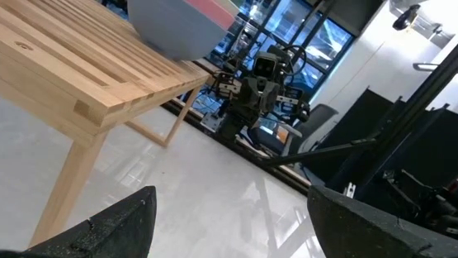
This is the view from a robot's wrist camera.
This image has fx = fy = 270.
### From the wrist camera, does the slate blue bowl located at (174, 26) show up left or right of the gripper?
left

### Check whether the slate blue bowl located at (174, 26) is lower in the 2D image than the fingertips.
no

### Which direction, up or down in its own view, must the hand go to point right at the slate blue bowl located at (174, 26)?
up

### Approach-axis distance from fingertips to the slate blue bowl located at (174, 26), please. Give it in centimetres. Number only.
28

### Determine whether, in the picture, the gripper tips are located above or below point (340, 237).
above

